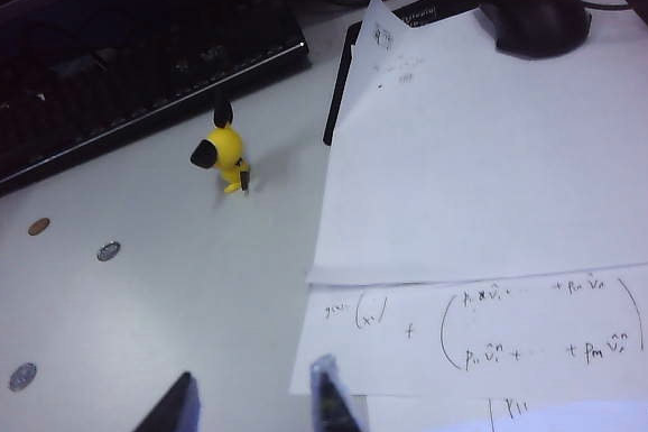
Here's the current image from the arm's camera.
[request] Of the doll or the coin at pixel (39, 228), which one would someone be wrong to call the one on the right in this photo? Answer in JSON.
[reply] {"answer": "the coin"}
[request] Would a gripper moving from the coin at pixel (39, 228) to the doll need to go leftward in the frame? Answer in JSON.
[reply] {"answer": "no"}
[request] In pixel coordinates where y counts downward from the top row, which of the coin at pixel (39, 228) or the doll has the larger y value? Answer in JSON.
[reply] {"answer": "the coin"}
